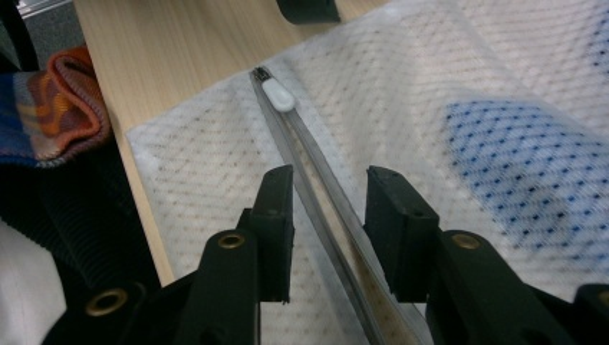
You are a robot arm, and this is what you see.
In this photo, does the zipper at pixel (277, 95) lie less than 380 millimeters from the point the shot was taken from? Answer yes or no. Yes.
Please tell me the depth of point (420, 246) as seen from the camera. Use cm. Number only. 6.4
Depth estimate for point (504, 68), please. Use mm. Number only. 154
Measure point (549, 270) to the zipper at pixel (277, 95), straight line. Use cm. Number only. 13.7
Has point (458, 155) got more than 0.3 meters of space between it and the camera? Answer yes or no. No.
